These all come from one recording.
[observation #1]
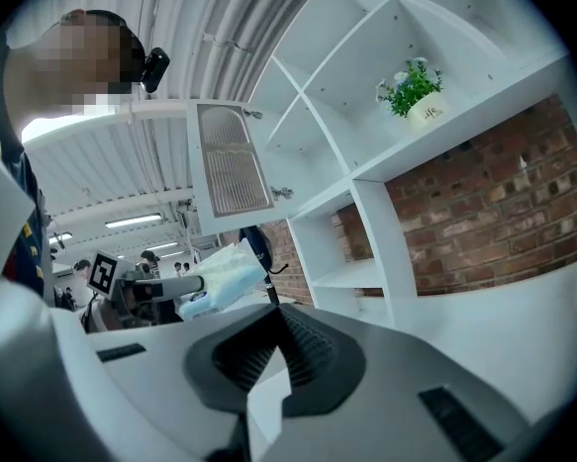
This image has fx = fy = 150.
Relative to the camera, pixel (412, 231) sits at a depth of 47 cm.
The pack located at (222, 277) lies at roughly 20 cm from the camera.
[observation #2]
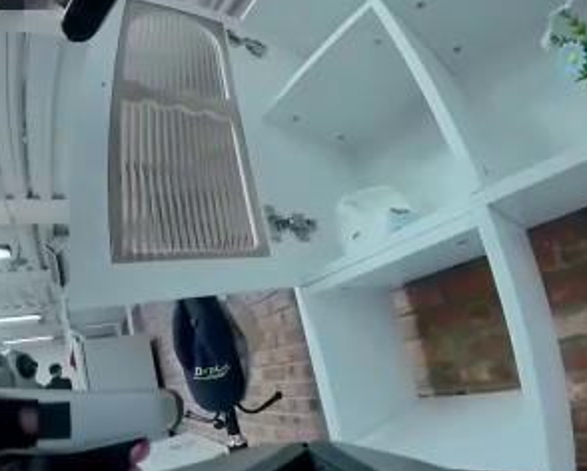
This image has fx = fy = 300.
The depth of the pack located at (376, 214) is 38 cm.
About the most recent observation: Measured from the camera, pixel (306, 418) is 86 cm away.
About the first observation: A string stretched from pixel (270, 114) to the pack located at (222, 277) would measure 85 cm.
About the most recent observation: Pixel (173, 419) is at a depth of 14 cm.
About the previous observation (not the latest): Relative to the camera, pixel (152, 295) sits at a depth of 16 cm.
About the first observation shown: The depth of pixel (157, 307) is 18 cm.
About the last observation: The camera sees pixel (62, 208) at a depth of 262 cm.
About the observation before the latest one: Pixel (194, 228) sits 392 cm from the camera.
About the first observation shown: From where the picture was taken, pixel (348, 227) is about 70 cm away.
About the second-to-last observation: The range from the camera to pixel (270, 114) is 68 cm.
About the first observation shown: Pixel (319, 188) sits 69 cm from the camera.
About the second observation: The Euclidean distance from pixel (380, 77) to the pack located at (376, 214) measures 29 cm.
